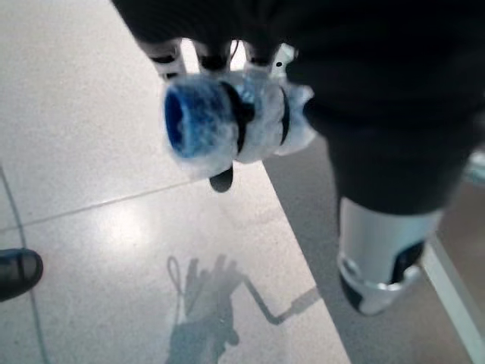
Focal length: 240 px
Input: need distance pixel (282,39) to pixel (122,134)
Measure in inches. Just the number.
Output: 21.2
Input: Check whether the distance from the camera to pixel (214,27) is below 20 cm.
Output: Yes.
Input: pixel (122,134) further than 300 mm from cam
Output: Yes.
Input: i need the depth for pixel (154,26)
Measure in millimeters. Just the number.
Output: 85
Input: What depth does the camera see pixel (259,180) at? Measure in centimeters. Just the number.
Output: 58.8
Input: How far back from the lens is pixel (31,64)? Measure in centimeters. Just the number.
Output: 51.3
